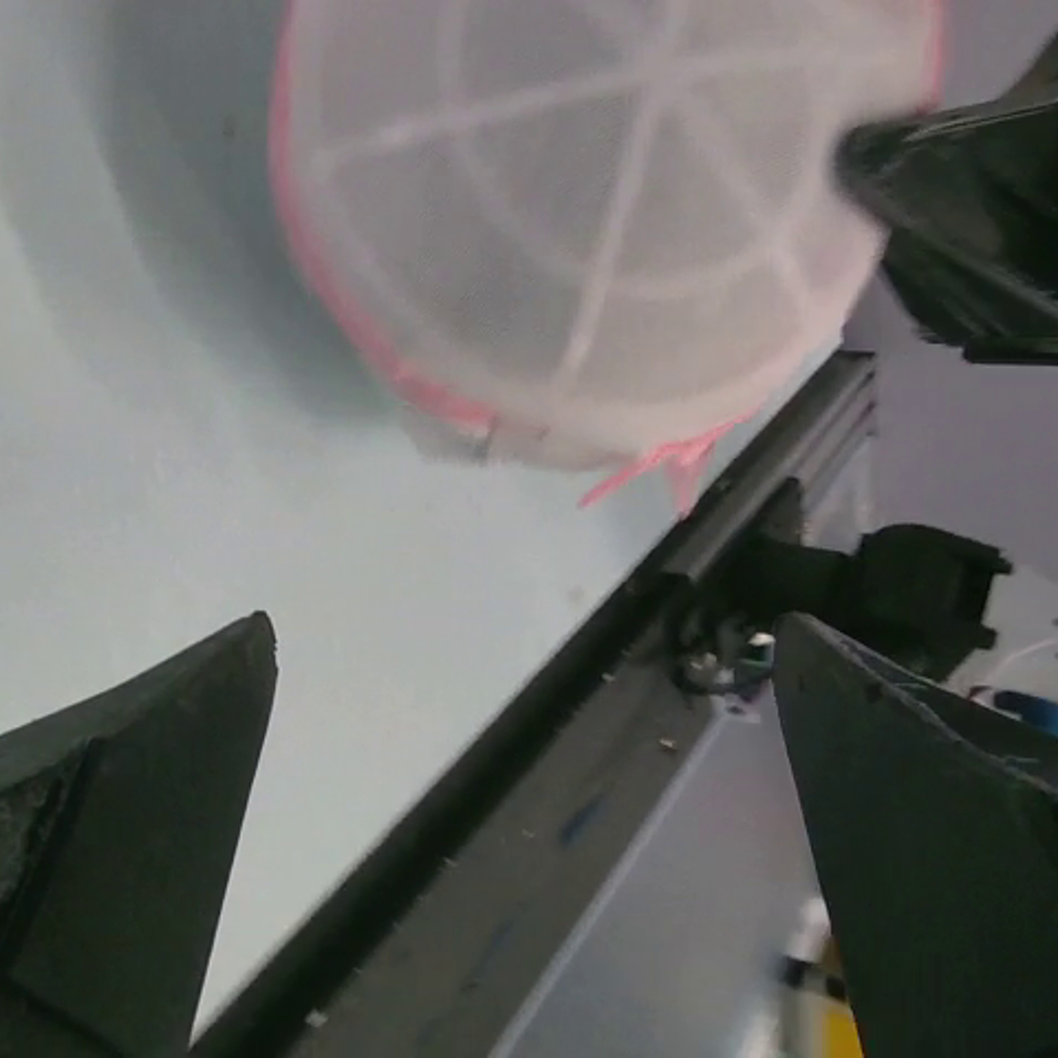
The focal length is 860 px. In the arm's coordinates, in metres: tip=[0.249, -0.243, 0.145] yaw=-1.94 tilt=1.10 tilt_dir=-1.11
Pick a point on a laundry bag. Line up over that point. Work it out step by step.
Laundry bag: at (589, 199)
Spot straight below the gripper: (122, 555)
Gap right in the image ≈ 0.041 m
Gap up in the image ≈ 0.081 m
Image right, in the arm's axes = (cos(yaw), sin(yaw)) = (cos(-1.94), sin(-1.94)) = (-0.361, -0.933)
Image up, in the arm's axes = (-sin(yaw), cos(yaw)) = (0.933, -0.361)
Move = gap right × image right + gap up × image up = 0.041 × (-0.361, -0.933) + 0.081 × (0.933, -0.361) = (0.061, -0.067) m
Goal = tip + move = (0.249, -0.243) + (0.061, -0.067) = (0.310, -0.310) m
Length of the move = √(0.061² + (-0.067)²) = 0.091 m
Lined up before the move (within 0.02 m)? 0.091 ≥ 0.02, so no
